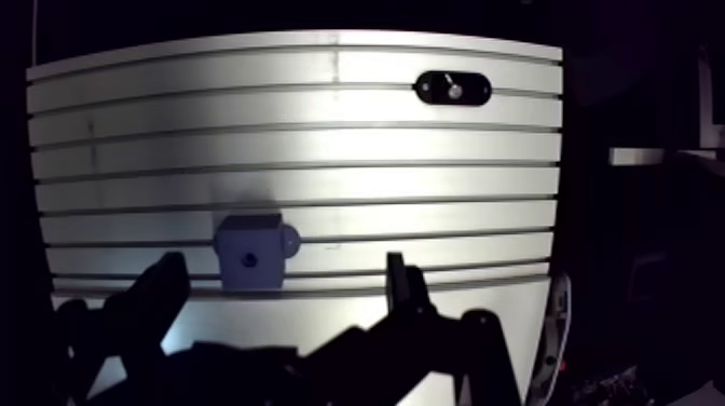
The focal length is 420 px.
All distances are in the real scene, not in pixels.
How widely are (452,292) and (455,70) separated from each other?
1.007 ft

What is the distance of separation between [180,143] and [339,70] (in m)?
0.226

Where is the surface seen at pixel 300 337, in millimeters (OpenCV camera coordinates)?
(-84, 178, 577)

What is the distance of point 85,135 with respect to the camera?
0.479 m

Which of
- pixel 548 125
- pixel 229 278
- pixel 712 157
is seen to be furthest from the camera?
pixel 712 157

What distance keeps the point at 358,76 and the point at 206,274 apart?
0.341m

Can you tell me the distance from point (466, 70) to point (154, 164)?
435mm

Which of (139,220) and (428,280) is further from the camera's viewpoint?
(428,280)

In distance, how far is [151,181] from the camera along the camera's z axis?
1.661 feet

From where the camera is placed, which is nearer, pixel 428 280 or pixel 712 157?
pixel 428 280

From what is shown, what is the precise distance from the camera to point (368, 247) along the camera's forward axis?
56.0 centimetres

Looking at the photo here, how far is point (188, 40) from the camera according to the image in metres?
0.469

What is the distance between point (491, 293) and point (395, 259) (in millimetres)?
474

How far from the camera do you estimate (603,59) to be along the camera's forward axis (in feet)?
2.934

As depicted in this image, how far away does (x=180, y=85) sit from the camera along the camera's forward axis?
48.3 centimetres

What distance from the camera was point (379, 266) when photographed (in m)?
0.567

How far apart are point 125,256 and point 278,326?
24.7 centimetres

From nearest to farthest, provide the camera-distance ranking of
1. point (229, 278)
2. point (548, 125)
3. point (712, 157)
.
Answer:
point (229, 278), point (548, 125), point (712, 157)

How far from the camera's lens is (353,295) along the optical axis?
563 millimetres

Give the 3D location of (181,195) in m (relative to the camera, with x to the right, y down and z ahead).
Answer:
(-0.235, -0.024, 0.516)

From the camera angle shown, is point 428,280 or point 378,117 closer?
point 378,117

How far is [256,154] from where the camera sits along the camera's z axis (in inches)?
20.29

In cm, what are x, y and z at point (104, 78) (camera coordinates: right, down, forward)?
(-34.7, -18.6, 46.5)
